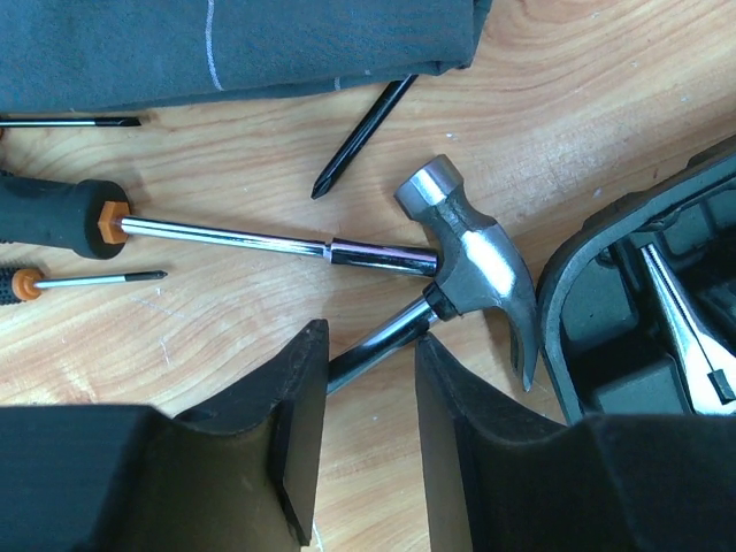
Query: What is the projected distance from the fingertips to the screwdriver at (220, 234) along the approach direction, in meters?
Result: That'd be 0.02 meters.
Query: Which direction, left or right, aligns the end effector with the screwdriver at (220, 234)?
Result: Easy: left.
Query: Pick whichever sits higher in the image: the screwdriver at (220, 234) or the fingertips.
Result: The screwdriver at (220, 234) is higher in the image.
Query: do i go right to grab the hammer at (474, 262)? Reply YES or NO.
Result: YES
